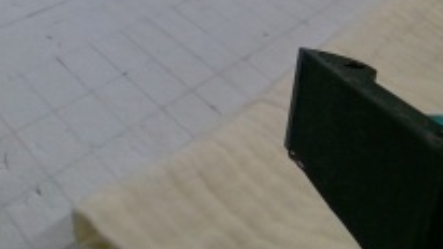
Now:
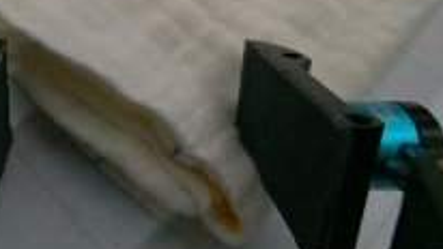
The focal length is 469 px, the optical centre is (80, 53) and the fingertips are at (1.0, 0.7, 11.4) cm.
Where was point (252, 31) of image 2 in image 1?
[292, 244]
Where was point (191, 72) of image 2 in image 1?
out of view
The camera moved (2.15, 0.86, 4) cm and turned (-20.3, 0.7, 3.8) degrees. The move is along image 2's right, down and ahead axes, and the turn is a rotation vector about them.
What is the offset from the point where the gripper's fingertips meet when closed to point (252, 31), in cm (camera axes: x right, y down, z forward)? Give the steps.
In image 1: (292, 244)
Lens distortion: too large to triangulate
Estimated depth ~ 10.6 cm
Right of the camera = (x - centre x) * depth / focal length = (252 - 80) * 10.6 / 469 = 3.9 cm
Down from the camera = (y - centre y) * depth / focal length = (31 - 53) * 10.6 / 469 = -0.5 cm
Offset = (right, down, depth) - fingertips = (3.9, -0.5, 10.6) - (1.0, 0.7, 11.4) = (2.9, -1.2, -0.8) cm
Between the fingers? maybe
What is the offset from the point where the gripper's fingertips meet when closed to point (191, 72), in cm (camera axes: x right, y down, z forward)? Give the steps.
In image 1: out of view, so can't triangulate
Estimated depth ~ 9.6 cm
Right of the camera = (x - centre x) * depth / focal length = (191 - 80) * 9.6 / 469 = 2.3 cm
Down from the camera = (y - centre y) * depth / focal length = (72 - 53) * 9.6 / 469 = 0.4 cm
Offset = (right, down, depth) - fingertips = (2.3, 0.4, 9.6) - (1.0, 0.7, 11.4) = (1.3, -0.3, -1.8) cm
Between the fingers? yes
